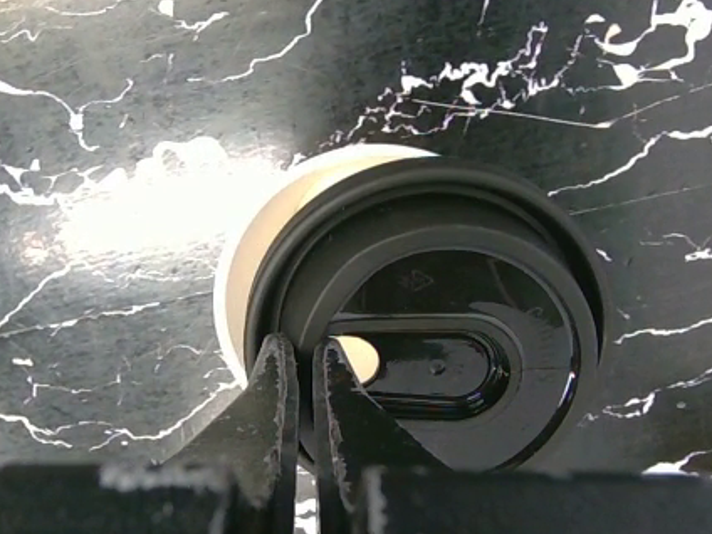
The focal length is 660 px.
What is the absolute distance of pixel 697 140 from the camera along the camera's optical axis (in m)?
0.262

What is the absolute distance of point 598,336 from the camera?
159 millimetres

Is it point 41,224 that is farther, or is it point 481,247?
point 41,224

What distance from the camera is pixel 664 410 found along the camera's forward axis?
291mm

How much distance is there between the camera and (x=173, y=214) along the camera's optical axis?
265 mm

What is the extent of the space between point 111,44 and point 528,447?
20.7 centimetres

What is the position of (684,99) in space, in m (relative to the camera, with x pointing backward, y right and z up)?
(-0.258, 0.125, 0.064)

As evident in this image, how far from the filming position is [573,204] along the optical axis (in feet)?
0.877

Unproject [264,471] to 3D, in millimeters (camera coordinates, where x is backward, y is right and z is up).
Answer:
(-80, -11, -25)

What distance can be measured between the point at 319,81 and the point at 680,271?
0.165m

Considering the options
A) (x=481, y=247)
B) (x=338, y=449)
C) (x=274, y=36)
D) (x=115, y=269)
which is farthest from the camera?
(x=115, y=269)

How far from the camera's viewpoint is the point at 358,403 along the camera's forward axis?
0.102m

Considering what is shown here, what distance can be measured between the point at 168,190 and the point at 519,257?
0.167 m

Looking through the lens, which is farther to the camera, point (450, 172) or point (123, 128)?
point (123, 128)

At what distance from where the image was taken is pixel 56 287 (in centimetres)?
27.3

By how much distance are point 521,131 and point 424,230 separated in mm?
139

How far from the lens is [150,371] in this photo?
283 millimetres

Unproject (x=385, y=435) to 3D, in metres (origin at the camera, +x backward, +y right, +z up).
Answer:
(-0.090, 0.004, -0.023)

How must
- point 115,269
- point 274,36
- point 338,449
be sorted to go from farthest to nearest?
1. point 115,269
2. point 274,36
3. point 338,449

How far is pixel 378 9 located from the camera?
24.7 centimetres

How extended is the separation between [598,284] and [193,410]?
0.194 metres

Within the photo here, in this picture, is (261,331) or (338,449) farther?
(261,331)

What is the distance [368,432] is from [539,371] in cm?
7.1
